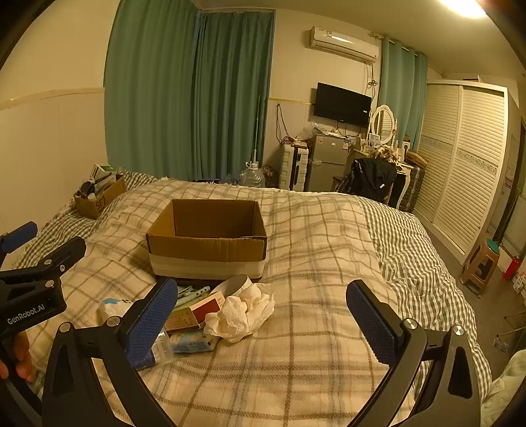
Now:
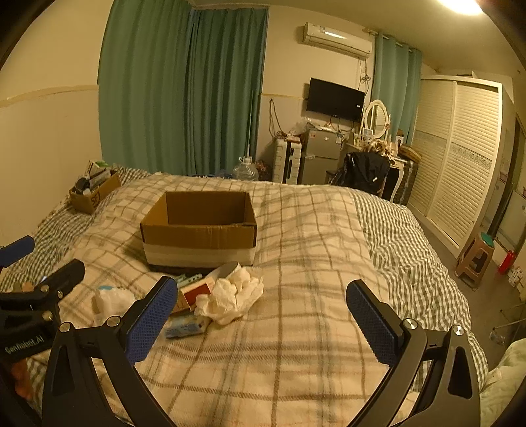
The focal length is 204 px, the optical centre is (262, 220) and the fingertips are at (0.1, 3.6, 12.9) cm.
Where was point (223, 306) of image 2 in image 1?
[235, 327]
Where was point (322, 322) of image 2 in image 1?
[333, 341]
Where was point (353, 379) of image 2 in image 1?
[362, 398]
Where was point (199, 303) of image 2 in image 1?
[209, 322]
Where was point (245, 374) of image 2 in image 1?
[256, 394]
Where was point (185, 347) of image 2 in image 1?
[194, 365]
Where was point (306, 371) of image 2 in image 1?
[317, 391]
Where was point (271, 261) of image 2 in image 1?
[280, 275]
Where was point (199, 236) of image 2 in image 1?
[207, 248]
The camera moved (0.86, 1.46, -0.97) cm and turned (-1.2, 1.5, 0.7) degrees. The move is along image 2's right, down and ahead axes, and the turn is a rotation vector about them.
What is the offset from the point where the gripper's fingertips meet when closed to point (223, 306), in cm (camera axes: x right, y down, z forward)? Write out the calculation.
Match in image 1: (235, 327)
Lens distortion: too large to triangulate
Depth ~ 19.9 cm
Right of the camera ~ -4.1 cm
Down from the camera ~ 9.1 cm
From the fingertips = (right, down, depth) - fingertips = (-4.1, 9.1, 19.9) - (0.1, 3.6, 12.9) = (-4.2, 5.5, 7.0) cm
Would the fingertips close on that exact spot? no
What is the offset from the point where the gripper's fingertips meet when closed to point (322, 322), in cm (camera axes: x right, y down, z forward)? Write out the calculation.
Match in image 1: (333, 341)
Lens distortion: too large to triangulate
Depth ~ 20.1 cm
Right of the camera ~ 6.6 cm
Down from the camera ~ 11.4 cm
From the fingertips = (right, down, depth) - fingertips = (6.6, 11.4, 20.1) - (0.1, 3.6, 12.9) = (6.5, 7.8, 7.2) cm
Would the fingertips close on that exact spot? no
